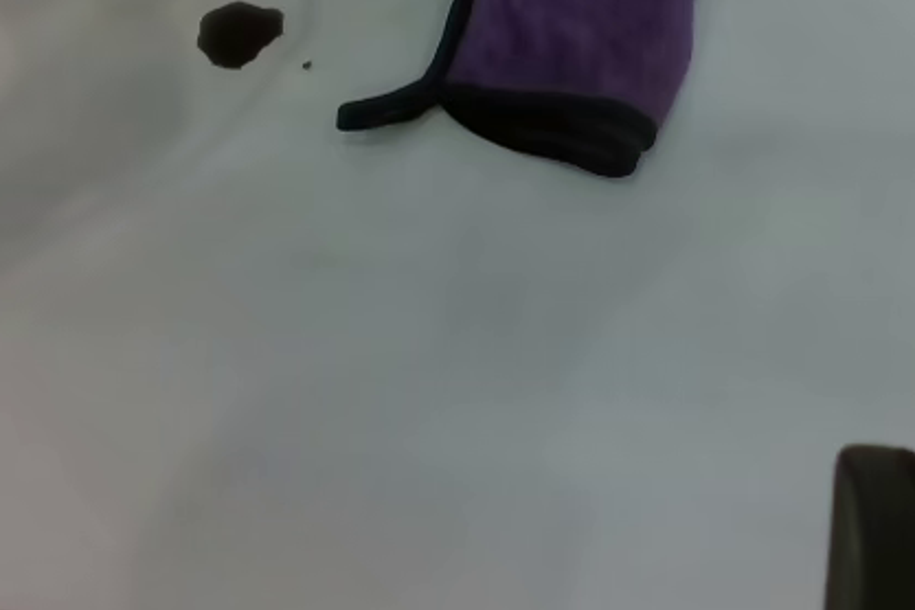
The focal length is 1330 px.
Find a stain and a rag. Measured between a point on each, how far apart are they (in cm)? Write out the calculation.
Stain: pixel (242, 34), depth ≈ 61.2 cm
Rag: pixel (571, 34), depth ≈ 57.7 cm
Offset in the image plane ≈ 15.0 cm
Depth offset = 61.2 - 57.7 = 3.5 cm
Total distance = √(offset in the image plane² + depth offset²) = √(15.0² + 3.5²) = 15.4 cm
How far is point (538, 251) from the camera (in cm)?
54.4
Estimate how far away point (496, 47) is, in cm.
58.0
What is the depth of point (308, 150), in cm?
57.6
